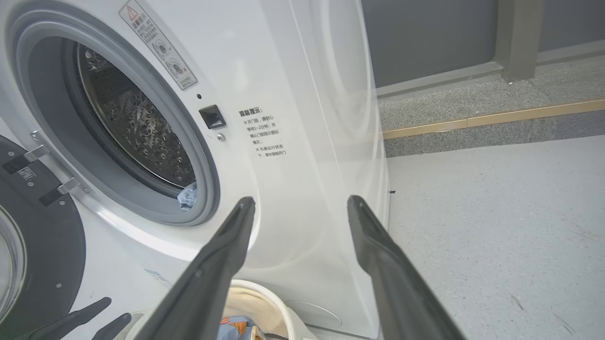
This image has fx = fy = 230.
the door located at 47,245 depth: 39 centimeters.
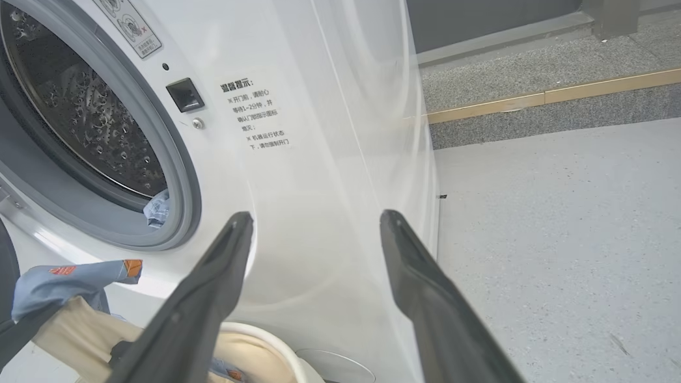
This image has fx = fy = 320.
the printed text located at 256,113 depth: 20 centimeters.
